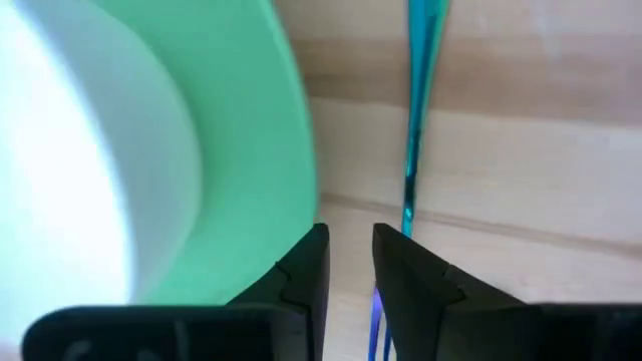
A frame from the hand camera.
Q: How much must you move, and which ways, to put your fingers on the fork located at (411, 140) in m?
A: 0.026 metres to the right / 0.026 metres up / 0.035 metres forward
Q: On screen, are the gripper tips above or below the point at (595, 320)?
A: above
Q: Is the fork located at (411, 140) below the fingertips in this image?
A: no
